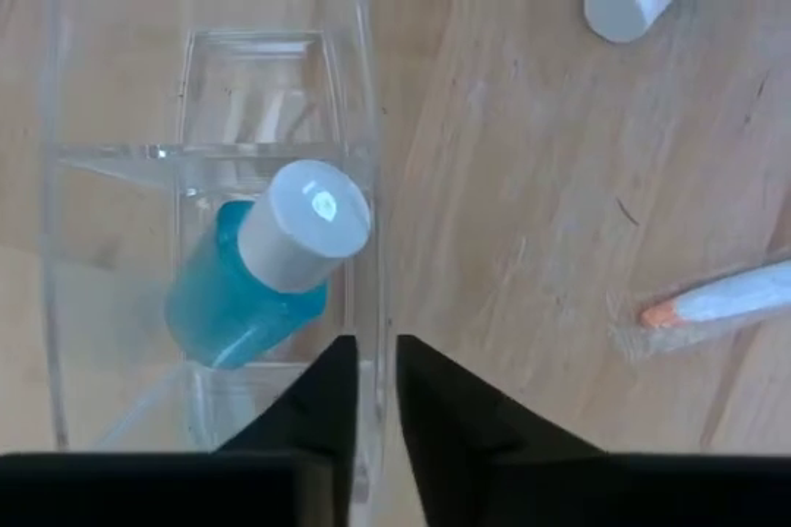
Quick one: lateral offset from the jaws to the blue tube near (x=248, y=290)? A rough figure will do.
3 cm left
